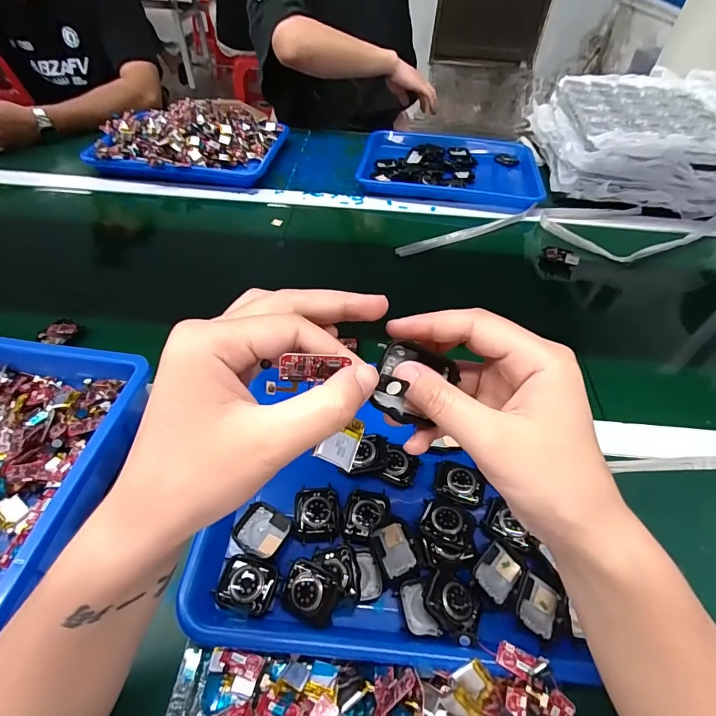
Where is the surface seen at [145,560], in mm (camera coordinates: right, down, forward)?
(-78, 75, 153)

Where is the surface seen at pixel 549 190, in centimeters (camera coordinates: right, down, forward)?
(33.6, -29.3, 72.3)

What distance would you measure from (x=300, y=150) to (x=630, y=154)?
23.47 inches

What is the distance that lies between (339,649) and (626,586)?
0.627 feet

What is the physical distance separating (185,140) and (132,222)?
31.62 inches

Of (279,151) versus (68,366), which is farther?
(279,151)

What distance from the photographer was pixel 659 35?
186.8 centimetres

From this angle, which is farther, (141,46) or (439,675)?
(141,46)

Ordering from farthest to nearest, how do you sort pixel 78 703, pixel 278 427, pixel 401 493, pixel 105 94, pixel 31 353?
pixel 105 94 > pixel 31 353 > pixel 401 493 > pixel 78 703 > pixel 278 427

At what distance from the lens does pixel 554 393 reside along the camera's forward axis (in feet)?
0.584

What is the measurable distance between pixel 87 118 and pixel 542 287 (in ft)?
5.523

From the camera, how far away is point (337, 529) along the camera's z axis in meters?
0.332

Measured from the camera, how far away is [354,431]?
0.174m

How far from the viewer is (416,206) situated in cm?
71.1

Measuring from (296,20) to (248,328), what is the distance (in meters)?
0.858

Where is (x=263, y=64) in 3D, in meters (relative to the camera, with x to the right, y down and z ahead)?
(-0.202, -0.629, 0.885)

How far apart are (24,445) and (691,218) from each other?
0.968m

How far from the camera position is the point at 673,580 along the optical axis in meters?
0.187

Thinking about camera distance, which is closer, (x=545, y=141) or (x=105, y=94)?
(x=545, y=141)

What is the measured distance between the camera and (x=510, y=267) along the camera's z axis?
0.968m

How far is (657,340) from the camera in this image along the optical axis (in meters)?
1.601

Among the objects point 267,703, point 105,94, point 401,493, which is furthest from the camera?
point 105,94

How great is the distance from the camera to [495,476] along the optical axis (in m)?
0.180
